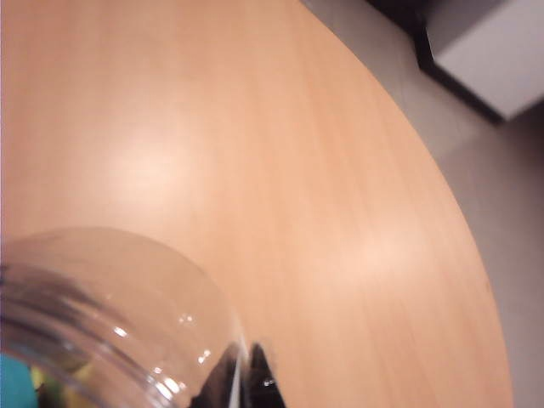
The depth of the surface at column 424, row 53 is 304.7 cm.
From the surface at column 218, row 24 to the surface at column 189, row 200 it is 25.3 cm.
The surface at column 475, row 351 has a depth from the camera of 47.1 cm.
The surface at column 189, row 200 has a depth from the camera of 33.5 cm.
